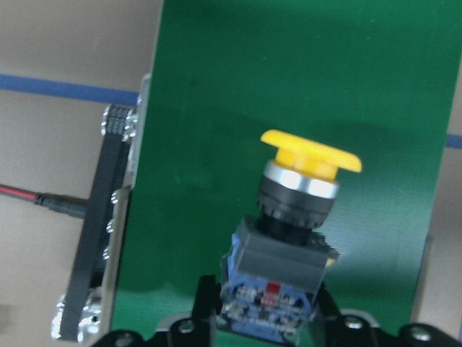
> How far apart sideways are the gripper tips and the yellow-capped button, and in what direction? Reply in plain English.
17 mm right, roughly.
